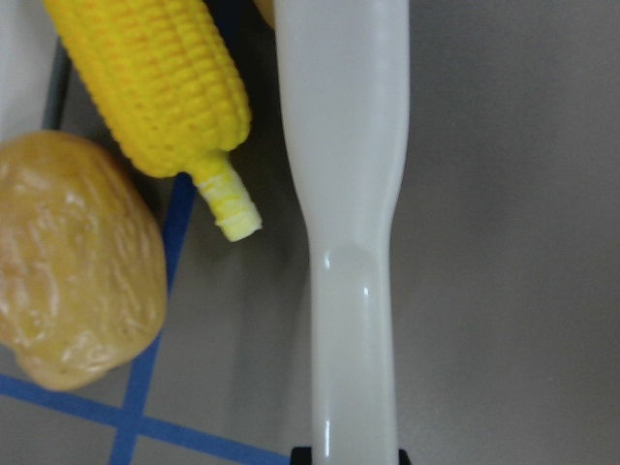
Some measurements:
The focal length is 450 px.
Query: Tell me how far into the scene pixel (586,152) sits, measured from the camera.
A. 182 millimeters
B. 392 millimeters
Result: A
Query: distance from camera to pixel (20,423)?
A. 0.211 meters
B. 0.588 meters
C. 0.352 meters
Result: A
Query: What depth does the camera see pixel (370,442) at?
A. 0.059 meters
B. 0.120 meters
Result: B
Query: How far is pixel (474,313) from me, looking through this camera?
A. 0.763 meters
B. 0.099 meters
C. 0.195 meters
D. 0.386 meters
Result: C
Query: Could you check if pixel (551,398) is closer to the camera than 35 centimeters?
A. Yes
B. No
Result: A
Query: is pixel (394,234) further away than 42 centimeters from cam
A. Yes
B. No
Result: B
